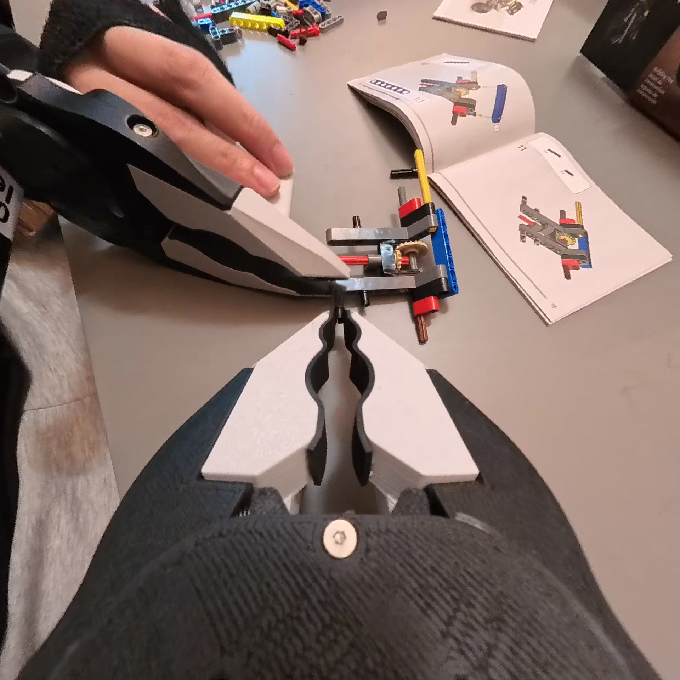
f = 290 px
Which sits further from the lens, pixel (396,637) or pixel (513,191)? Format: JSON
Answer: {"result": "pixel (513,191)"}
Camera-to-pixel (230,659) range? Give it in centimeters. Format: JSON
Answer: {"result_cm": 3.8}
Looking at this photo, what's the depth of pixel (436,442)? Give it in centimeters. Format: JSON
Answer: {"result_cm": 7.1}
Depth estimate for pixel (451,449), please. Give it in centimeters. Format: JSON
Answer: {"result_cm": 6.9}
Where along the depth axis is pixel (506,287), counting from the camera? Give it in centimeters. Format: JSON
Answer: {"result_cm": 18.1}
